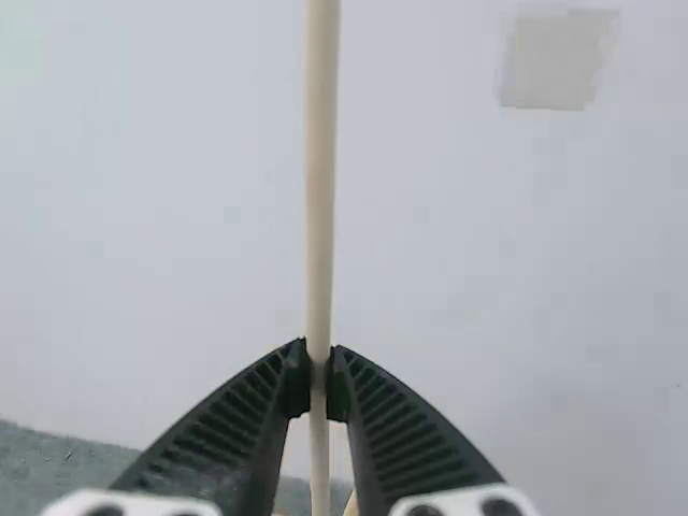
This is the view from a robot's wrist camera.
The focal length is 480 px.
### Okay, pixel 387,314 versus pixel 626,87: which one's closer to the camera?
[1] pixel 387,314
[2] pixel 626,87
[2]

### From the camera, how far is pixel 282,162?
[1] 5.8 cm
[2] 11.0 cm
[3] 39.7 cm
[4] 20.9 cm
[3]

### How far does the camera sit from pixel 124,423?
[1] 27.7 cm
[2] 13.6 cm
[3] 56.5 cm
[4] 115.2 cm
[3]

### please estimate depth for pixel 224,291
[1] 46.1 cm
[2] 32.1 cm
[1]

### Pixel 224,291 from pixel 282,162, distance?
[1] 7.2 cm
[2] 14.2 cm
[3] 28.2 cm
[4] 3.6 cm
[2]

